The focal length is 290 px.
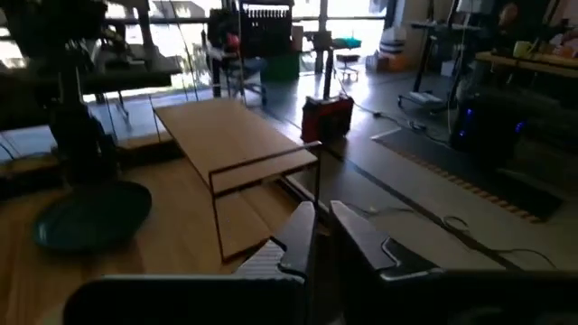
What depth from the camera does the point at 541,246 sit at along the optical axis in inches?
68.88

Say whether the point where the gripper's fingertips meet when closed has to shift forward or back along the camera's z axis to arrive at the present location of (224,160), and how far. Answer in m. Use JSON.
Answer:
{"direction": "forward", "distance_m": 0.401}

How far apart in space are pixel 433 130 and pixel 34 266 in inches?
130.48

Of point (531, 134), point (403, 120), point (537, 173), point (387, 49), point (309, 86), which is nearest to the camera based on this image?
point (537, 173)

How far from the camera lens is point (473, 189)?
2239mm

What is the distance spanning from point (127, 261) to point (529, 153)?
128.91 inches

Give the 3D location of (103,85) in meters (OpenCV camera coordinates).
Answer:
(-0.627, -0.255, 0.953)

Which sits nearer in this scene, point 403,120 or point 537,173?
point 537,173

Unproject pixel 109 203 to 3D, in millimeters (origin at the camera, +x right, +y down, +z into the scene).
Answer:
(-389, 85, 612)

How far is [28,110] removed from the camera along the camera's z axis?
0.883 metres

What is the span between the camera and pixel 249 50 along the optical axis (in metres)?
2.518

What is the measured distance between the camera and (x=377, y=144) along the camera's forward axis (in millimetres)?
2826

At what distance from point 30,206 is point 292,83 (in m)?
3.821

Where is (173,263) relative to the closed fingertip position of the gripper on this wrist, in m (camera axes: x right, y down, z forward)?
(-0.215, 0.152, 0.386)

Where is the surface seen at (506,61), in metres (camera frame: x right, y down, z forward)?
(1.775, -0.848, 2.432)

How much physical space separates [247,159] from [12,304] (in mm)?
398

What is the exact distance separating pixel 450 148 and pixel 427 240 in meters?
1.394

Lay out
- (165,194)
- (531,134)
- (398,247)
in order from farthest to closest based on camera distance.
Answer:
(531,134) > (165,194) > (398,247)

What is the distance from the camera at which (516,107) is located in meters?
2.375

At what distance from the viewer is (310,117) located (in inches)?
106.30

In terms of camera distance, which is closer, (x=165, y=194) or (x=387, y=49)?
(x=165, y=194)

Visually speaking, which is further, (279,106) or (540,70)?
(279,106)

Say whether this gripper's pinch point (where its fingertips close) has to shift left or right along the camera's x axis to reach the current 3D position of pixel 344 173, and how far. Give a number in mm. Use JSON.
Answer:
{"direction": "right", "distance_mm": 395}

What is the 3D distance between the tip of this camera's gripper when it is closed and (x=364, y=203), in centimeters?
202.0

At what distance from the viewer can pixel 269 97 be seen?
3.649m

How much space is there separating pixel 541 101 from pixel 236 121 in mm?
2818

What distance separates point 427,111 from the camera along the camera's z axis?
11.765 feet
